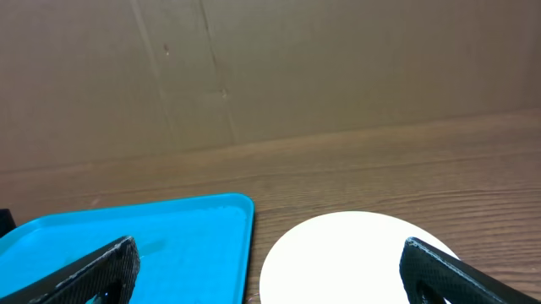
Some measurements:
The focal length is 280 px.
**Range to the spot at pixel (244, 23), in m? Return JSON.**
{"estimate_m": 0.54}

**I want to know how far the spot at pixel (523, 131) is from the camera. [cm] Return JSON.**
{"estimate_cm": 47}

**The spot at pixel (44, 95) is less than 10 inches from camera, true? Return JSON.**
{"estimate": false}

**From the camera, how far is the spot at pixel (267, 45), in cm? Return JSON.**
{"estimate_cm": 55}

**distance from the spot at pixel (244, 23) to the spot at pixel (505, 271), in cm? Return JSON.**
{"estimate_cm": 53}

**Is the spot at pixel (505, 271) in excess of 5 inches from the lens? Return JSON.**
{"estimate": true}

